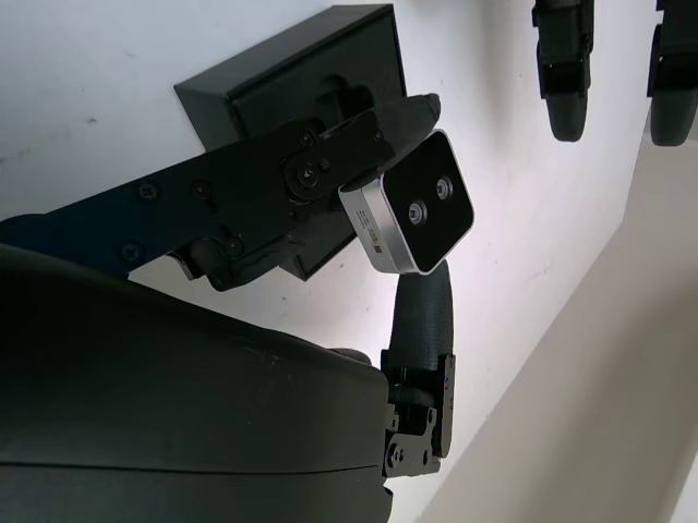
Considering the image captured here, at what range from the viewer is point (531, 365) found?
652mm

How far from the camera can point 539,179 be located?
46.3cm

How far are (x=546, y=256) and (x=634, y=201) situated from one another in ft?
1.311

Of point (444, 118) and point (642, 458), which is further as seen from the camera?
point (642, 458)

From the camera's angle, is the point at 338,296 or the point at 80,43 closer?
the point at 80,43

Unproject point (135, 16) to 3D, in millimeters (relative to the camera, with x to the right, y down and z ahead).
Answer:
(-78, -87, 149)

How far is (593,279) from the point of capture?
2.428 ft

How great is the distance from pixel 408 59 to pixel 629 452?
609 millimetres

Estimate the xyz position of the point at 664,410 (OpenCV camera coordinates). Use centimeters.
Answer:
(44.0, 21.2, 60.9)

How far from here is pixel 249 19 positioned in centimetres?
17.8

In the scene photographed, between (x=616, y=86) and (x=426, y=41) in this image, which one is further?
(x=616, y=86)

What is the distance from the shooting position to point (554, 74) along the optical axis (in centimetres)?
23.9

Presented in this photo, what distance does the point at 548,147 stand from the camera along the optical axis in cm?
45.7

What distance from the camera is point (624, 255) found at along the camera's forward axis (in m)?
0.758

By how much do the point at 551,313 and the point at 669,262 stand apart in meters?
0.259

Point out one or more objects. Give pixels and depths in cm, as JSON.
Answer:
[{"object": "box", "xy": [293, 82], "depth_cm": 15.9}]

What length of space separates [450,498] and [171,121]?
0.572 metres

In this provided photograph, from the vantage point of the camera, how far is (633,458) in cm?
57.8
